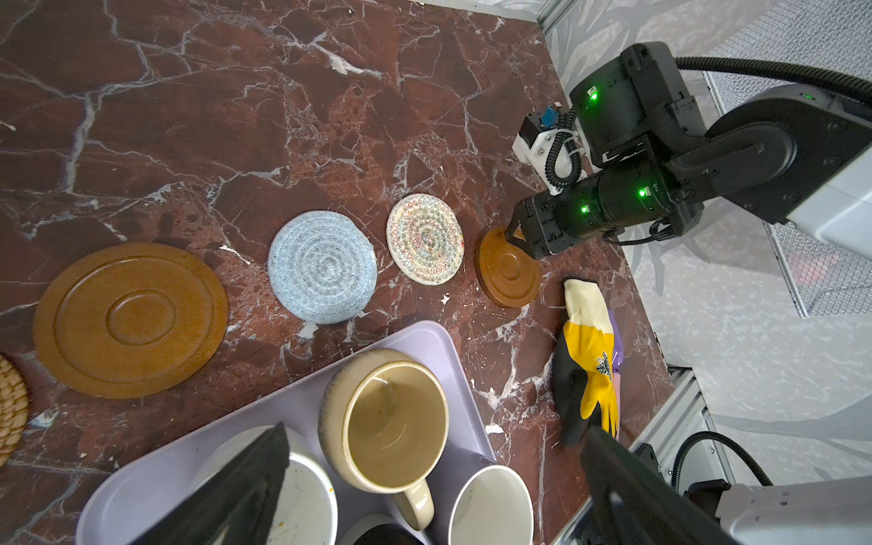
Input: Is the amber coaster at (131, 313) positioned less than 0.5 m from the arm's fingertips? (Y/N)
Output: Y
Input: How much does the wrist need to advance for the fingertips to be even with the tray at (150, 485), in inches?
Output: 2.9
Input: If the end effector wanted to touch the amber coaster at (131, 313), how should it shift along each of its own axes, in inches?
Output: left 9.0, then down 1.7, then forward 5.4
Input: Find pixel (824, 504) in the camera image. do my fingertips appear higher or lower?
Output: higher
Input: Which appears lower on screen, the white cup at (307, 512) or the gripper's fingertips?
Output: the white cup at (307, 512)
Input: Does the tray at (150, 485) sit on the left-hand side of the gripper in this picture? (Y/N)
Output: Y
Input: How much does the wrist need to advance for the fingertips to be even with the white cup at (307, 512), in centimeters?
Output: 5.4
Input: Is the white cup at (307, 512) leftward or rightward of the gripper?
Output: left
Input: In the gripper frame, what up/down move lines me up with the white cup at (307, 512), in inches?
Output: down 5.4
